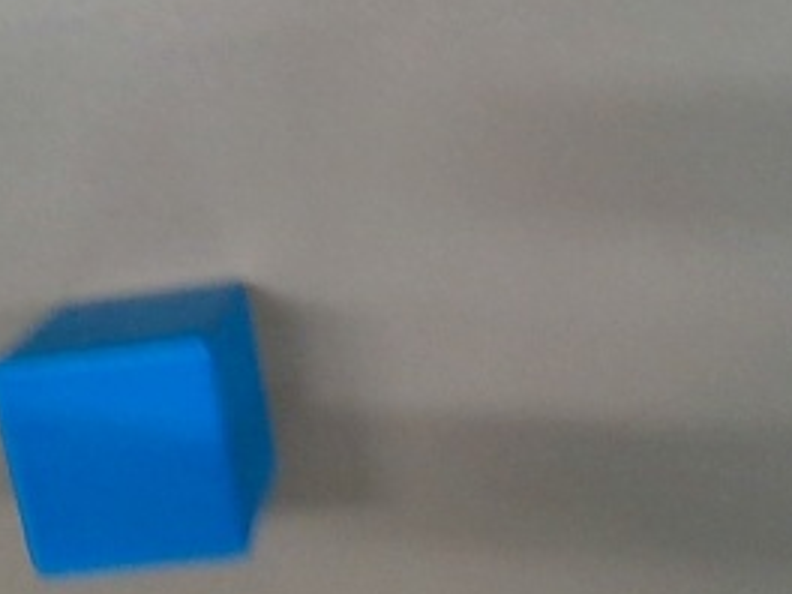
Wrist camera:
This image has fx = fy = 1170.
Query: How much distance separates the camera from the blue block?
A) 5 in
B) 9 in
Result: B) 9 in
